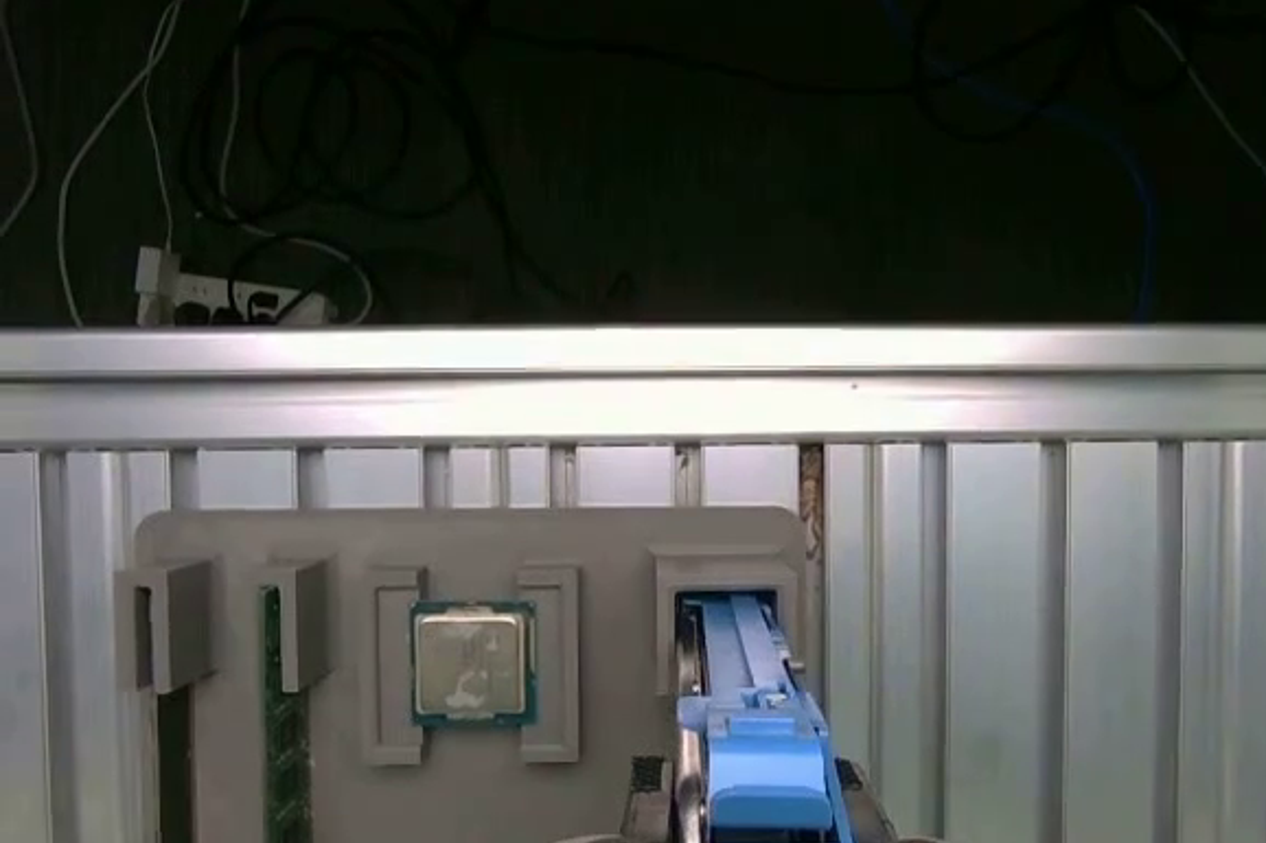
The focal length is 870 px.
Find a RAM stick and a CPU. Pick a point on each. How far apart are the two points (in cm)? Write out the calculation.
RAM stick: pixel (277, 776), depth ≈ 24.4 cm
CPU: pixel (469, 657), depth ≈ 25.4 cm
Gap across the image ≈ 6.1 cm
Depth gap = 25.4 - 24.4 = 1.0 cm
Distance = √(gap across the image² + depth gap²) = √(6.1² + 1.0²) = 6.2 cm
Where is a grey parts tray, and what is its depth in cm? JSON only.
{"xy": [592, 559], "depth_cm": 26.6}
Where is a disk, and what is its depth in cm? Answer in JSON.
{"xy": [745, 677], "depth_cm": 16.9}
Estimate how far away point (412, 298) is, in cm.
108.0
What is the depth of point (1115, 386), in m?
0.282
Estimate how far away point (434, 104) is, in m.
1.070
